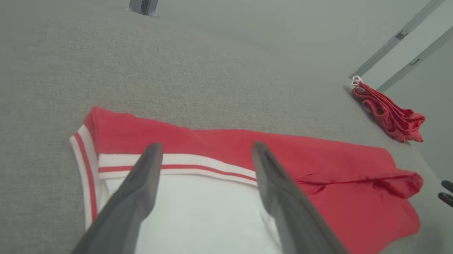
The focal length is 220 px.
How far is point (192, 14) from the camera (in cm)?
67.5
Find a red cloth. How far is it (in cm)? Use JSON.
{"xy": [400, 121], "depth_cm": 44.0}
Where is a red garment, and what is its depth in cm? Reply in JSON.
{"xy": [346, 175], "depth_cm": 27.4}
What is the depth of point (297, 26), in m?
0.790
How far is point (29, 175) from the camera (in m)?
0.148
